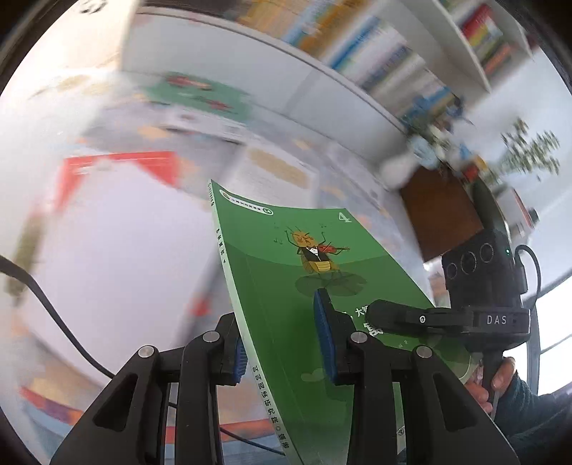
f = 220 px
The distance from the camera to the spot at pixel (251, 392) is one hundred ninety-six millimetres.
The estimated distance from the spot at pixel (197, 158) to the spot at pixel (276, 104) is three hundred thirty-seven millimetres.
From where the picture was taken, the spot at pixel (187, 189) is about two hundred seventy millimetres away.
